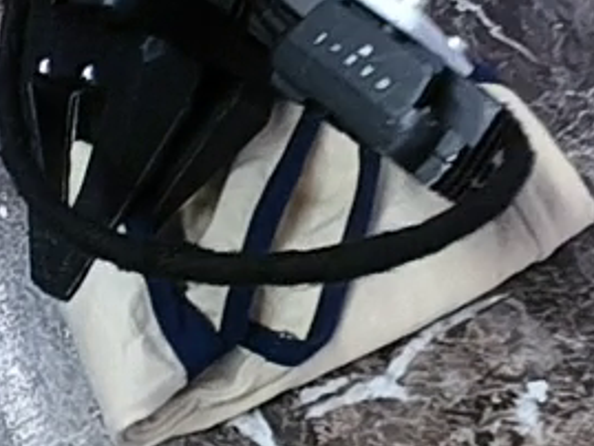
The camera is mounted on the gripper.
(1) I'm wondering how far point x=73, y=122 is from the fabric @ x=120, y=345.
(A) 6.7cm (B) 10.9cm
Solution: A
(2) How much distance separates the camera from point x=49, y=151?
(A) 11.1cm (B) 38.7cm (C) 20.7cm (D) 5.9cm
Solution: C
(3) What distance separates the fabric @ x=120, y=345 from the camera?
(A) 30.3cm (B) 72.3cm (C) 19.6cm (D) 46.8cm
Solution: C
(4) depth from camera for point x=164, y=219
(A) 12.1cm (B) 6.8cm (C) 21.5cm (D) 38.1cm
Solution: C
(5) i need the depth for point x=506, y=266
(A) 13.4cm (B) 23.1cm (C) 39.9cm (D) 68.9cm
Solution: B
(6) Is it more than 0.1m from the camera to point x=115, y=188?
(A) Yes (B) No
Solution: A
